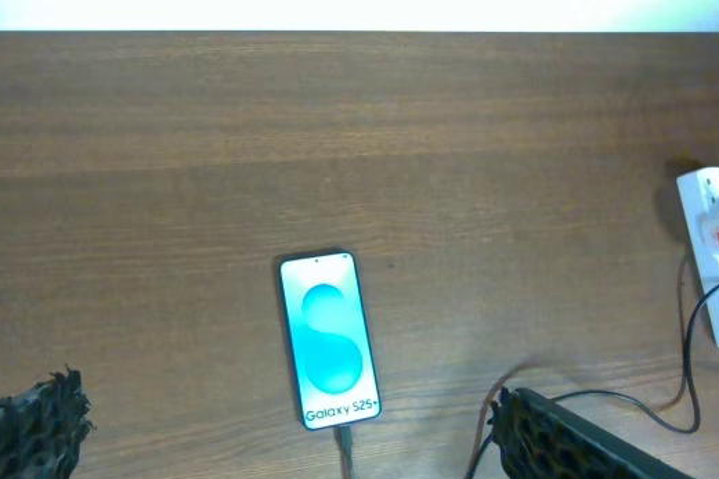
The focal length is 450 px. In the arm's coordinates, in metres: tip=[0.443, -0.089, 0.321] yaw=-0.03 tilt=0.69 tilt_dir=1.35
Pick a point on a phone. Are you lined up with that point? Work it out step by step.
Phone: pixel (335, 374)
Where the gripper would land, going straight down: (238, 361)
Gap right in the picture ~ 0.088 m
Gap up in the picture ~ -0.011 m
Picture right, in the arm's axes = (cos(yaw), sin(yaw)) = (cos(-0.03), sin(-0.03)) = (1.000, -0.030)
Picture up, in the arm's axes = (-sin(yaw), cos(yaw)) = (0.030, 1.000)
Move = gap right * picture right + gap up * picture up = 0.088 * (1.000, -0.030) + (-0.011) * (0.030, 1.000) = (0.088, -0.014) m
Target = tip + move = (0.443, -0.089) + (0.088, -0.014) = (0.531, -0.103) m
Length of the move = sqrt(0.088**2 + (-0.014)**2) = 0.089 m
Lined up (within 0.02 m)? 0.089 >= 0.02, so no
